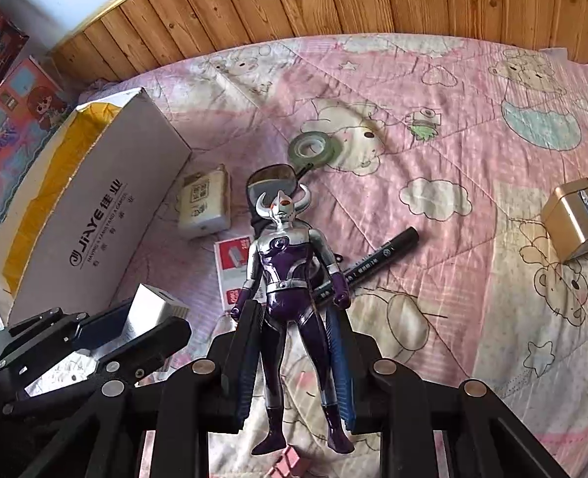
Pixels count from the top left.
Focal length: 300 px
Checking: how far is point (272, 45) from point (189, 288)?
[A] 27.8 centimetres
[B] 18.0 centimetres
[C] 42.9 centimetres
[C]
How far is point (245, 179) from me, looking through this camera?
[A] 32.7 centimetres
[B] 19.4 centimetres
[A]
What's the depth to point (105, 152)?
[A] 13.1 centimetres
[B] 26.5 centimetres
[B]
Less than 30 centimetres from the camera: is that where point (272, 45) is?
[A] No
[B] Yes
[A]
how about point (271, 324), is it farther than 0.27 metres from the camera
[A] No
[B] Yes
[A]
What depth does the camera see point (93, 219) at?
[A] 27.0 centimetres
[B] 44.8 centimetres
[A]
